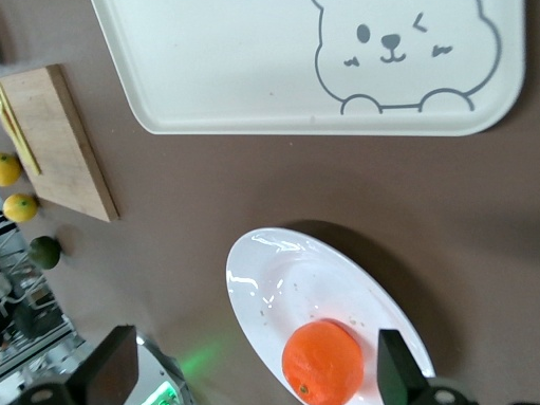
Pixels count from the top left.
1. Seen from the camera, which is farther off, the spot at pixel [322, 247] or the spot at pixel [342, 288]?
spot at pixel [342, 288]
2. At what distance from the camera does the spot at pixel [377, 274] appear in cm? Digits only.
32.2
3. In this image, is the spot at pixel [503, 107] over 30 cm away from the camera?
No.
